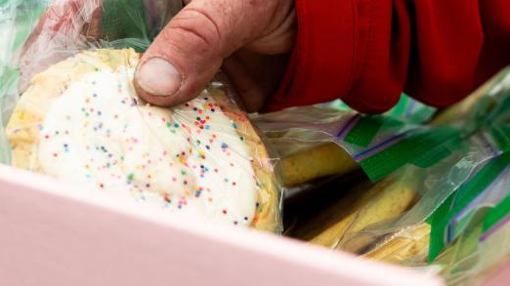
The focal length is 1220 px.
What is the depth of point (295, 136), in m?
0.46
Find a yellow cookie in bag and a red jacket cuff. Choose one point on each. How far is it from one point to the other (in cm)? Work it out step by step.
Yellow cookie in bag: pixel (145, 143), depth ≈ 39.7 cm
Red jacket cuff: pixel (319, 1), depth ≈ 43.2 cm
Offset across the image ≈ 7.8 cm
Depth offset = 43.2 − 39.7 = 3.5 cm
Total distance = √(offset across the image² + depth offset²) = √(7.8² + 3.5²) = 8.5 cm
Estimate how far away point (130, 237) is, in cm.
32.2
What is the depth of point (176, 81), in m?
0.41
